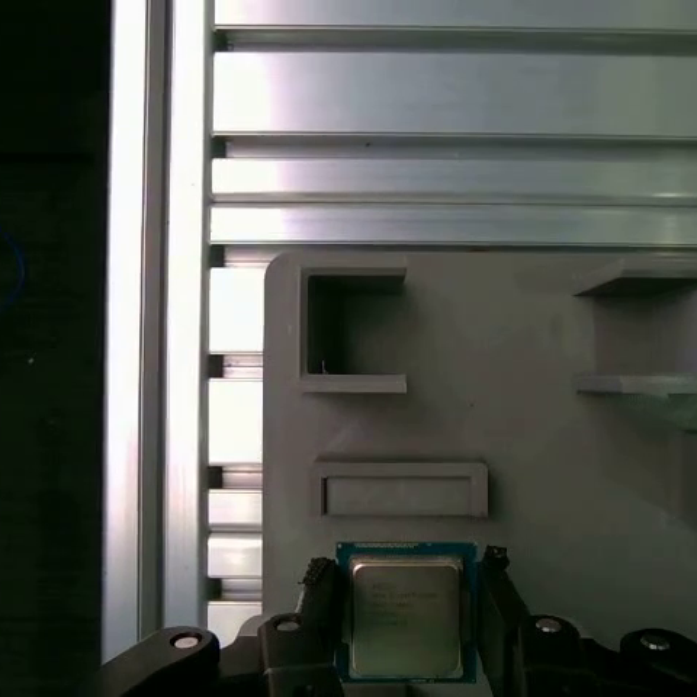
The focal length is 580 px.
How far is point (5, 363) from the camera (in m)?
1.075
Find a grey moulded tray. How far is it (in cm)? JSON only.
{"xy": [661, 312], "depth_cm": 19.1}
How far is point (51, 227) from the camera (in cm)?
108.3
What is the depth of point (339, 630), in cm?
13.7
